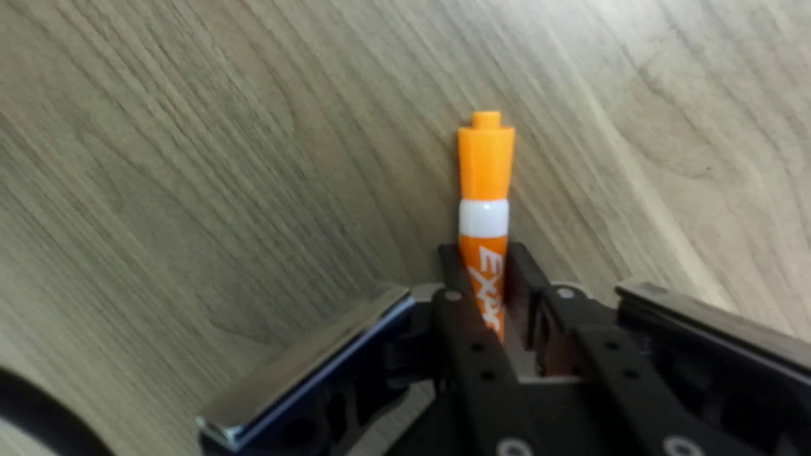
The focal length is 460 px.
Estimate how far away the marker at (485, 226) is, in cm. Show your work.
Physical size: about 1.7 cm
Opposite edges: (459, 226), (508, 226)
Apparent size = 508 - 459 = 49 px
Distance from the camera = focal length * physical size / apparent size = 460 * 1.7 / 49 = 16.0 cm
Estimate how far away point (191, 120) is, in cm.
17.6
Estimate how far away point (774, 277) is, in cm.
16.3
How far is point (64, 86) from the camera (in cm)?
17.9
